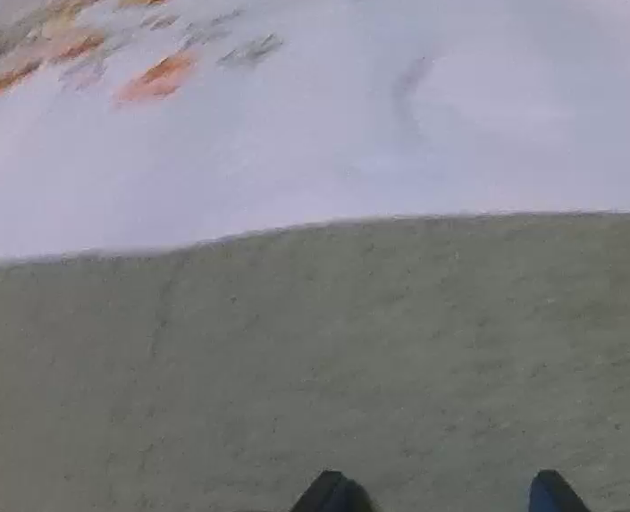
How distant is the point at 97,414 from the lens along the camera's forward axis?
185mm

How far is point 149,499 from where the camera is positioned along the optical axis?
161mm

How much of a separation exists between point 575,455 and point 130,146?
10.98 inches

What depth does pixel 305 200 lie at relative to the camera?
0.26 metres

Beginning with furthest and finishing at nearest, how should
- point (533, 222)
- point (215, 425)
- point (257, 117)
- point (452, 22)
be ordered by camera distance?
point (452, 22)
point (257, 117)
point (533, 222)
point (215, 425)

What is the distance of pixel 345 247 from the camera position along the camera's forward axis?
21.0cm

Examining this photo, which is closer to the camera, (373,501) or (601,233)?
(373,501)

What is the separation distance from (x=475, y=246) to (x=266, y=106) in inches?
7.03

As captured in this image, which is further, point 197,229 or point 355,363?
point 197,229

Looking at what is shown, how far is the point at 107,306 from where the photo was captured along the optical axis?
0.22m

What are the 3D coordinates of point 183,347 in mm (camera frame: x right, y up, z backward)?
(-40, -26, -197)

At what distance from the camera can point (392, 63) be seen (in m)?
0.35

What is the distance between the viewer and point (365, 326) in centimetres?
18.6

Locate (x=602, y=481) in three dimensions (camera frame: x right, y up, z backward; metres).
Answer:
(0.065, -0.052, -0.136)

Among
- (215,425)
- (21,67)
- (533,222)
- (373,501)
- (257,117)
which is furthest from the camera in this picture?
(21,67)

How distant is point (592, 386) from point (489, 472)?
0.117ft

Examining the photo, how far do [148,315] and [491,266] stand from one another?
0.355 feet

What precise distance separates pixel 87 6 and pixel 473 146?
0.56 metres

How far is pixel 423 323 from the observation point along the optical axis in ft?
0.60

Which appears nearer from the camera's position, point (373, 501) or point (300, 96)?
point (373, 501)

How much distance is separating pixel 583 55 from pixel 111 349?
0.28 m

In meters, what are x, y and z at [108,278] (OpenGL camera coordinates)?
(-0.073, -0.006, -0.228)

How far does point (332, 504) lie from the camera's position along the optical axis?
0.385 ft
